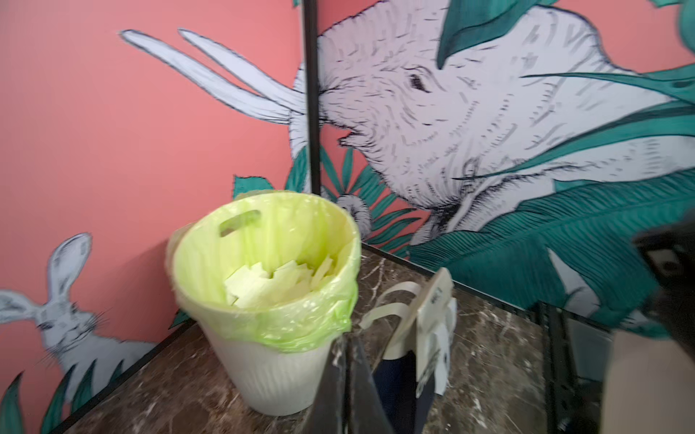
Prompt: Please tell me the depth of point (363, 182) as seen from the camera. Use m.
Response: 0.804

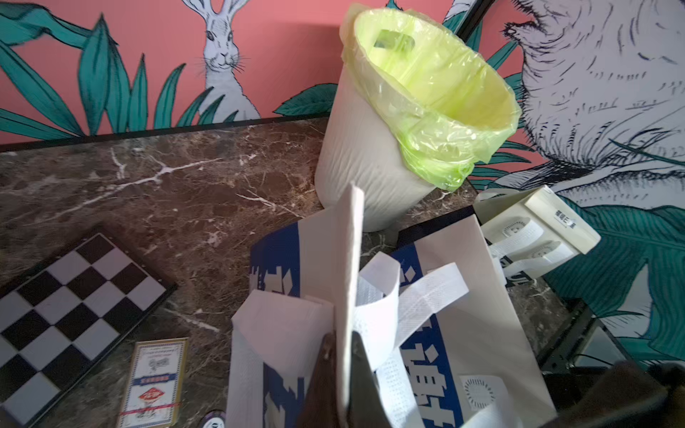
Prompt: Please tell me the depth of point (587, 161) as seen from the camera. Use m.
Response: 0.565

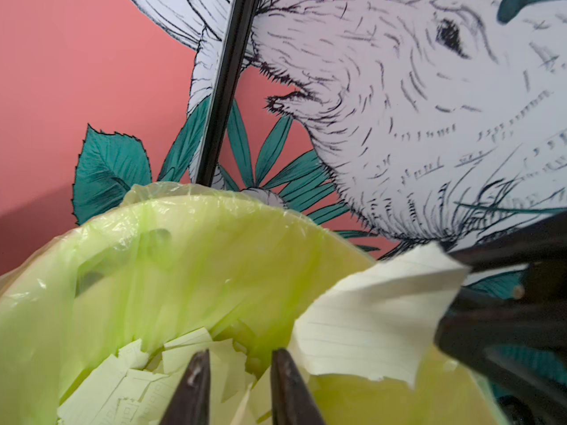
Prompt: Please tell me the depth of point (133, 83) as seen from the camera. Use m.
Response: 0.364

